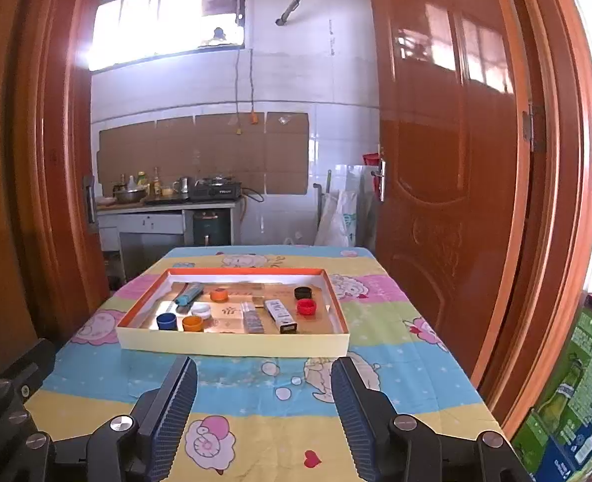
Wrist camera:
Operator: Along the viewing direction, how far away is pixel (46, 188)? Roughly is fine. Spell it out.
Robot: Thirty-three centimetres
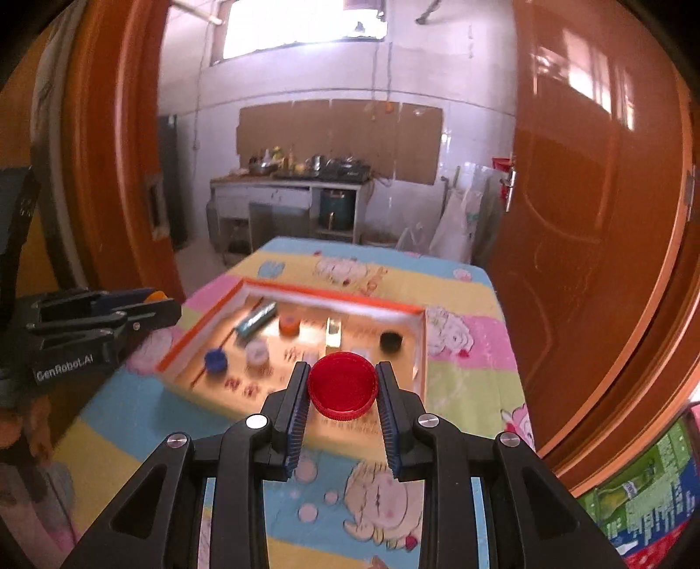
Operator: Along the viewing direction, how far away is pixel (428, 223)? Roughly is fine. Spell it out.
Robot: Two hundred eight centimetres
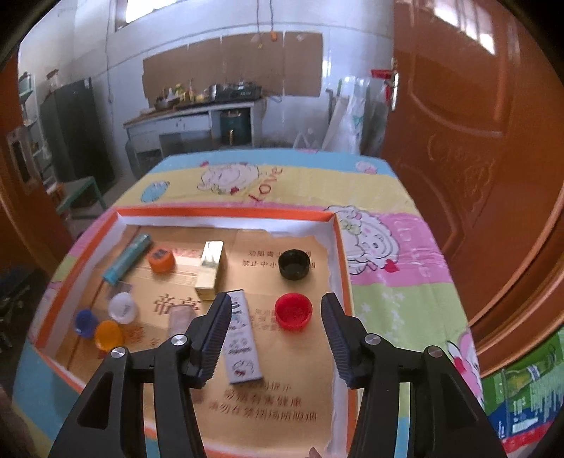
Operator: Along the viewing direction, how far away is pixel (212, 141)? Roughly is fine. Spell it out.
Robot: One hundred fifty-five centimetres
